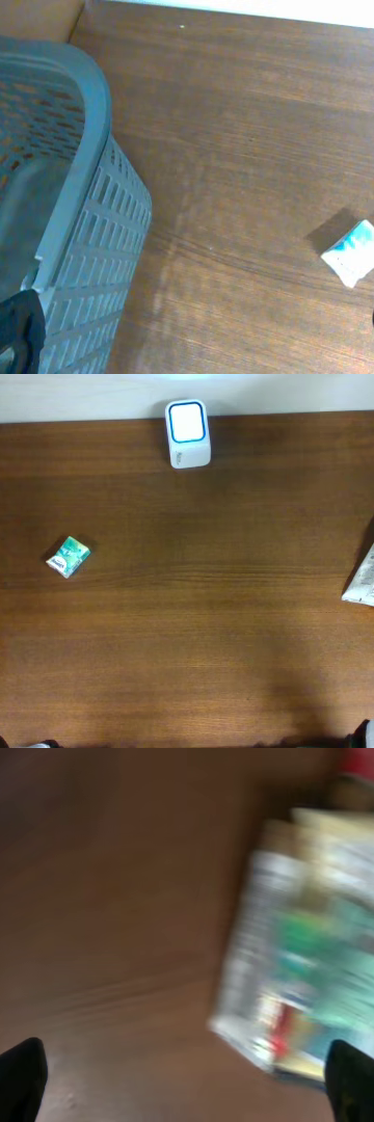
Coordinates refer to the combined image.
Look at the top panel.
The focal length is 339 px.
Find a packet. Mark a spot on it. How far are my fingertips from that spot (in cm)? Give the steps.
Where the fingertips would meet: pixel (207, 307), depth ~ 9.5 cm
Packet: pixel (357, 249), depth ~ 42.1 cm
Ahead = object depth - fingertip depth = 42.1 - 9.5 = 32.6 cm
Right of the fingertips ~ 18.5 cm
Down from the fingertips ~ 4.4 cm
Total distance = sqrt(ahead**2 + right**2 + down**2) = sqrt(32.6**2 + 18.5**2 + 4.4**2) = 37.7 cm
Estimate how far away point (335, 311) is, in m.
0.433
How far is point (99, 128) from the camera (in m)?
0.230
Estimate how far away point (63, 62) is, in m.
0.255
